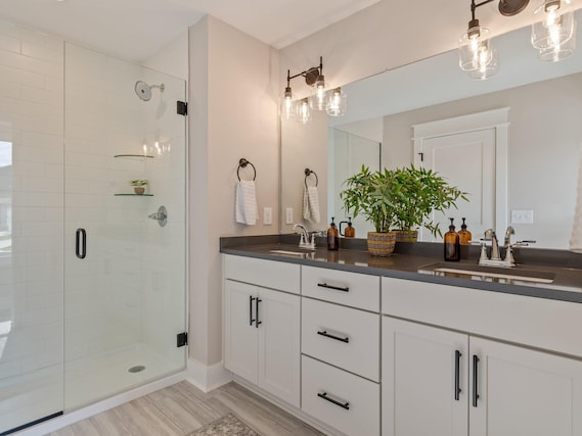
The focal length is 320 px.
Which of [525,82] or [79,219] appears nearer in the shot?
[525,82]

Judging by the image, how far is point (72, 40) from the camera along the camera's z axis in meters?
2.45

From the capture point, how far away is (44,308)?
2.07 m

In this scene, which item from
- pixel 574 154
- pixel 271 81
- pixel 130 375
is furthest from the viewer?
pixel 271 81

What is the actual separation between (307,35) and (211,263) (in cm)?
178

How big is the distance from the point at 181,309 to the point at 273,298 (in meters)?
0.87

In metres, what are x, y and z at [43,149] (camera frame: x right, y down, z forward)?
(-1.54, -0.43, 2.03)

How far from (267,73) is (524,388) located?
2421 mm

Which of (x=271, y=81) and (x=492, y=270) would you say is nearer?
(x=492, y=270)

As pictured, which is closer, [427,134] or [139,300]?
[427,134]

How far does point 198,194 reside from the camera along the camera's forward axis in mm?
2187

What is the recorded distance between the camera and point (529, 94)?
1.49 meters

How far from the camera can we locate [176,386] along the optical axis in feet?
7.09

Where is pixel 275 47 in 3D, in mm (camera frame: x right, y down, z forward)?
(-120, -1344, 2543)

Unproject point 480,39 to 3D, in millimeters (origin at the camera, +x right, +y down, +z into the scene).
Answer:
(926, -875, 1569)

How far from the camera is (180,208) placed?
232 centimetres

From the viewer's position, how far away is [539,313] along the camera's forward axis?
988 mm

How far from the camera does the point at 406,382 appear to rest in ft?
4.17

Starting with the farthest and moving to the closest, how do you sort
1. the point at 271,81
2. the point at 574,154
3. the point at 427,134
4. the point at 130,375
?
the point at 271,81
the point at 130,375
the point at 427,134
the point at 574,154

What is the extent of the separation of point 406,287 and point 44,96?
2.48 m

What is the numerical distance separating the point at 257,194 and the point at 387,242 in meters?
1.05

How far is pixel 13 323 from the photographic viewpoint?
6.64ft

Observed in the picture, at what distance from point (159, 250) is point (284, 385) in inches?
54.1
